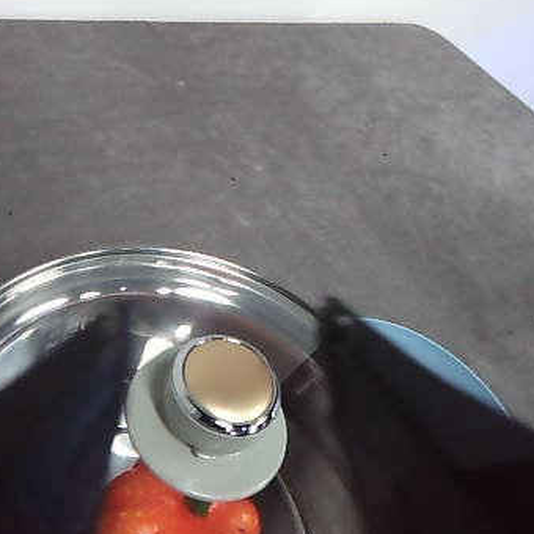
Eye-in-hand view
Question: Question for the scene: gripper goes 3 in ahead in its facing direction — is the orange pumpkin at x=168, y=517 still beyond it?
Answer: yes

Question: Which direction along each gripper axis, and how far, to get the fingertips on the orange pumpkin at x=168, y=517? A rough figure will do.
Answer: 3 cm to the left, then 19 cm down, then 14 cm forward

